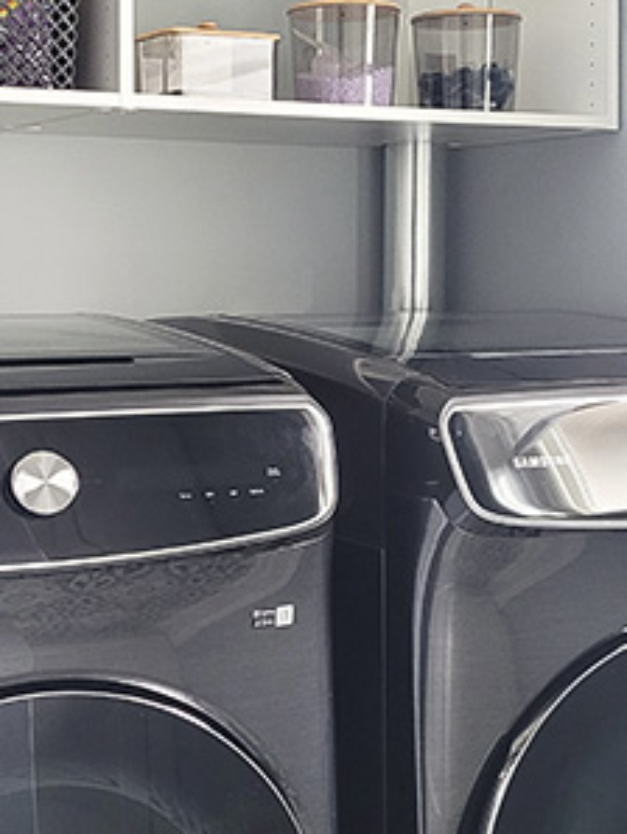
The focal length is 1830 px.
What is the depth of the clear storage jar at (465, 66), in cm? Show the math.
Edges: (412, 59), (518, 59)
Actual size ≈ 14.3 cm
Size in pixels = 518 - 412 = 106 px
Distance from the camera = focal length × actual size / size in pixels = 1830 × 14.3 / 106 = 246.9 cm
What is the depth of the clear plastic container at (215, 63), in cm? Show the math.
Edges: (135, 59), (277, 66)
Actual size ≈ 17.9 cm
Size in pixels = √((277 - 135)² + (66 - 59)²) = 142 px
Distance from the camera = focal length × actual size / size in pixels = 1830 × 17.9 / 142 = 230.7 cm
